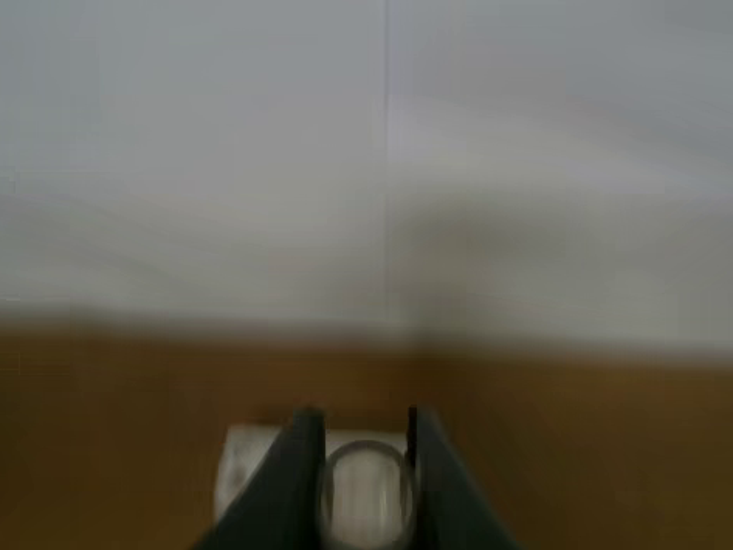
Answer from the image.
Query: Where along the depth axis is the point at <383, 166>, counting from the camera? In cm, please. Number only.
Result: 37.4
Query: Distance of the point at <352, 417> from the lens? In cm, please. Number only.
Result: 51.8
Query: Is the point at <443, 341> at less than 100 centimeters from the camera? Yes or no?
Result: yes
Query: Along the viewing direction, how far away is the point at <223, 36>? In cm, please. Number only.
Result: 31.7
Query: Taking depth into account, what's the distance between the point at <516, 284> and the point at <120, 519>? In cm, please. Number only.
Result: 42.3
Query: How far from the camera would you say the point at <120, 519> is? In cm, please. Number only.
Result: 46.2
